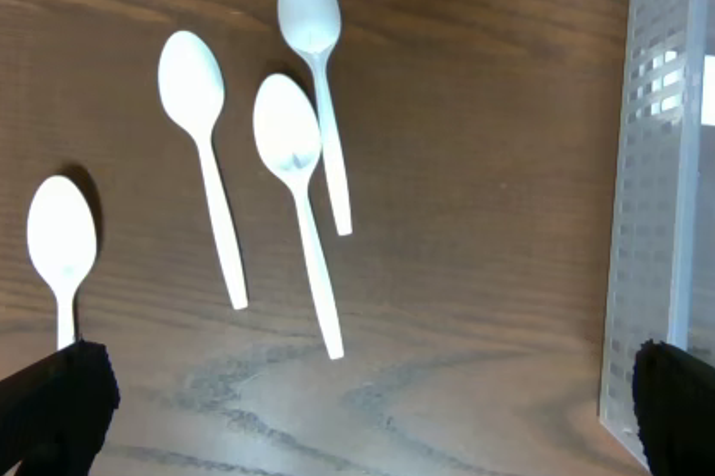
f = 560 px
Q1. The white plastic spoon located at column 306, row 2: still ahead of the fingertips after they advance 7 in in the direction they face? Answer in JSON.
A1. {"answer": true}

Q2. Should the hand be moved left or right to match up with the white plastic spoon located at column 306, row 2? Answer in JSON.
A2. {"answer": "left"}

